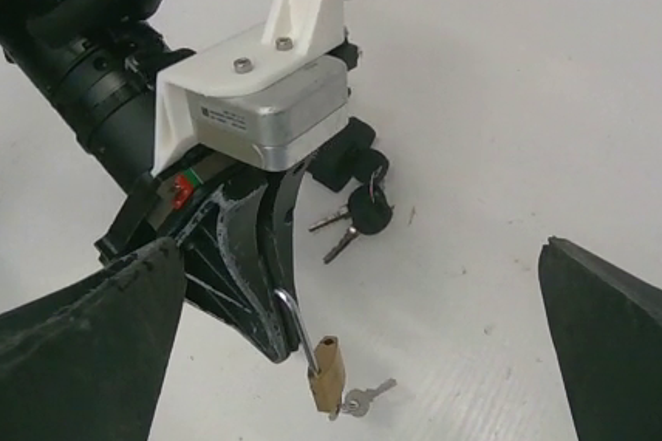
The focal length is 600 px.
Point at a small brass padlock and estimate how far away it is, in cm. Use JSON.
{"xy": [327, 384], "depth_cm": 30.6}
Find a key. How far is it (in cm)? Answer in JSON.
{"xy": [358, 403], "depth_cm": 38.6}
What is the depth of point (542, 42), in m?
0.476
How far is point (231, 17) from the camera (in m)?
0.577
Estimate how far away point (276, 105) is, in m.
0.183
